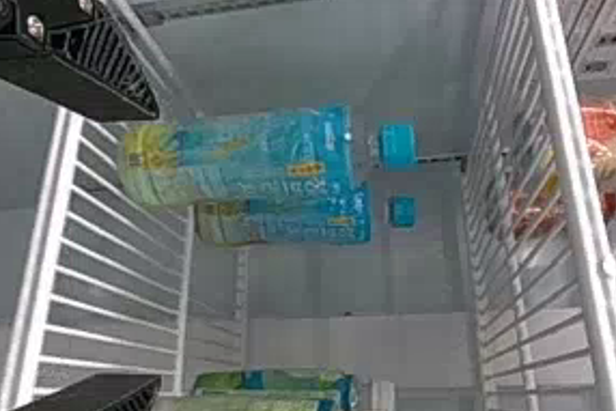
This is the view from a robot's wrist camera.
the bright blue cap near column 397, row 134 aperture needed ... 1 inch
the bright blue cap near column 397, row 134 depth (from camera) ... 12 inches
